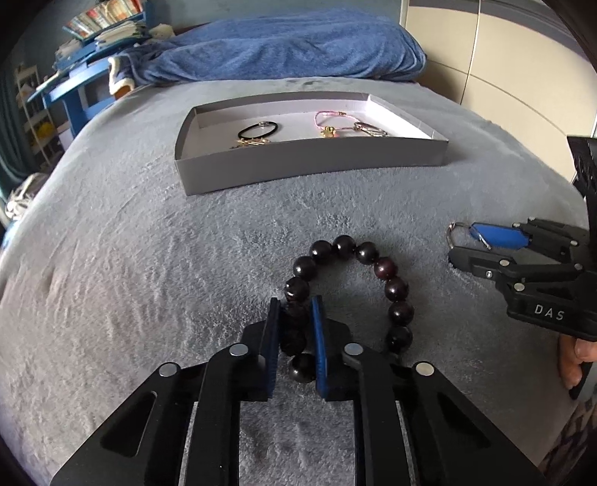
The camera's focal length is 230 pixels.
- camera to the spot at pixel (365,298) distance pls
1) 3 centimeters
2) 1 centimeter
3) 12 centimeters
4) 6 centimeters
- 3) 12 centimeters
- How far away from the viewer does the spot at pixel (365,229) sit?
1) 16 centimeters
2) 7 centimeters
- 1) 16 centimeters
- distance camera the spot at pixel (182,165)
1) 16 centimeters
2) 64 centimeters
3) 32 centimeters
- 1) 16 centimeters
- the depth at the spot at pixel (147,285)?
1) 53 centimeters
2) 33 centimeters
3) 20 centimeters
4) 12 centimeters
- 4) 12 centimeters
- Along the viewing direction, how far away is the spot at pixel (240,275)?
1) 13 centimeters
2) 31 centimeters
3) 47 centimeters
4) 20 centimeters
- 1) 13 centimeters
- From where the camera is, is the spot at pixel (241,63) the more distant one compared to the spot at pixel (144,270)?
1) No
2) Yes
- 2) Yes
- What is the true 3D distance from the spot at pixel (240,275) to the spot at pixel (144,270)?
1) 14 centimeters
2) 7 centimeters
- 2) 7 centimeters
